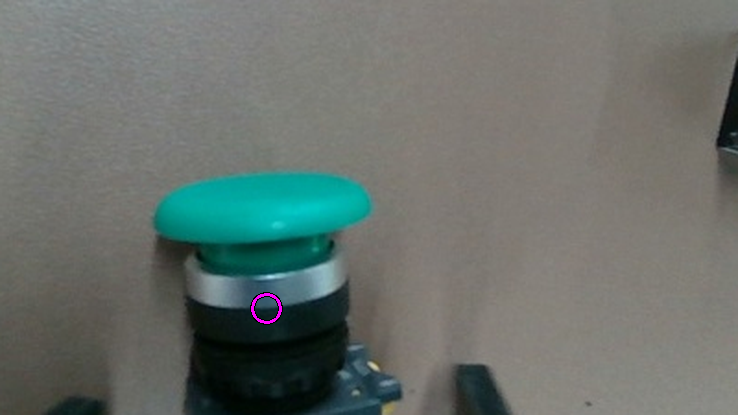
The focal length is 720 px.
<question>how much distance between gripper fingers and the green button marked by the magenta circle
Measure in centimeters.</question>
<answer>5.6</answer>
